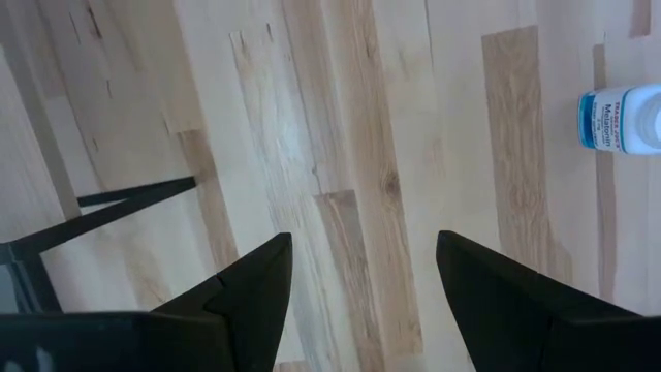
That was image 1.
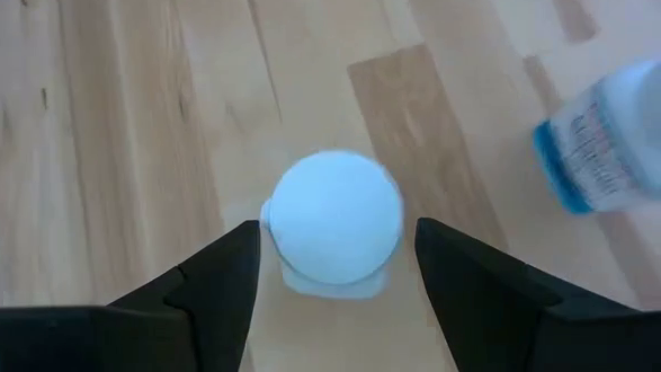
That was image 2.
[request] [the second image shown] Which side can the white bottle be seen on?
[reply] right
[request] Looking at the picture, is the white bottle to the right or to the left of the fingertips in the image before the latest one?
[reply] right
